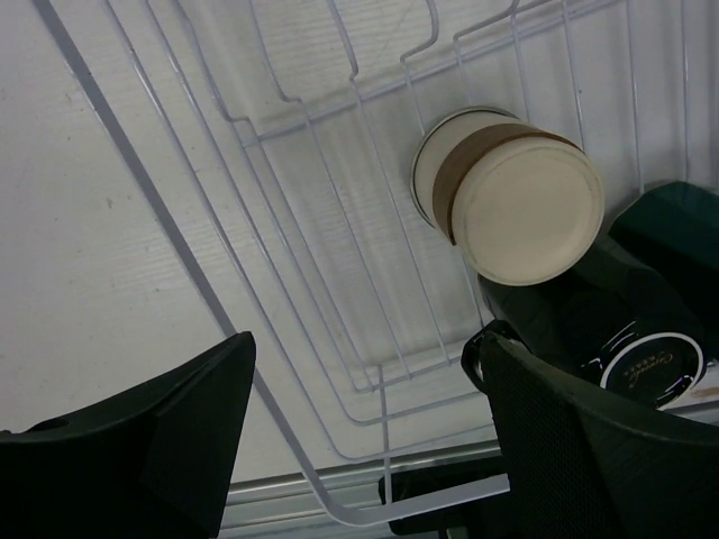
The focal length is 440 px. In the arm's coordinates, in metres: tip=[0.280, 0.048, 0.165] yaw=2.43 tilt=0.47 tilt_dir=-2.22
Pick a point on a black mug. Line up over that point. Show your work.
Black mug: at (608, 320)
Where the gripper would land: (373, 208)
Gap right in the picture ≈ 0.105 m
Gap up in the picture ≈ -0.018 m
Picture right, in the arm's axes = (cos(yaw), sin(yaw)) = (cos(2.43), sin(2.43)) = (-0.757, 0.653)
Picture up, in the arm's axes = (-sin(yaw), cos(yaw)) = (-0.653, -0.757)
Move = gap right · picture right + gap up · picture up = 0.105 · (-0.757, 0.653) + (-0.018) · (-0.653, -0.757) = (-0.068, 0.082) m
New position = tip + move = (0.280, 0.048) + (-0.068, 0.082) = (0.212, 0.130) m
Distance to move = √((-0.068)² + 0.082²) = 0.107 m
Lined up before moving (within 0.02 m)? 0.107 ≥ 0.02, so no
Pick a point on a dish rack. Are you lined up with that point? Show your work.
Dish rack: at (380, 303)
Where the gripper would land: (373, 208)
Gap right in the picture ≈ 0.005 m
Gap up in the picture ≈ -0.071 m
Picture right, in the arm's axes = (cos(yaw), sin(yaw)) = (cos(2.43), sin(2.43)) = (-0.757, 0.653)
Picture up, in the arm's axes = (-sin(yaw), cos(yaw)) = (-0.653, -0.757)
Move = gap right · picture right + gap up · picture up = 0.005 · (-0.757, 0.653) + (-0.071) · (-0.653, -0.757) = (0.043, 0.057) m
New position = tip + move = (0.280, 0.048) + (0.043, 0.057) = (0.323, 0.105) m
Distance to move = √(0.043² + 0.057²) = 0.071 m
Lined up (within 0.02 m)? 0.071 ≥ 0.02, so no
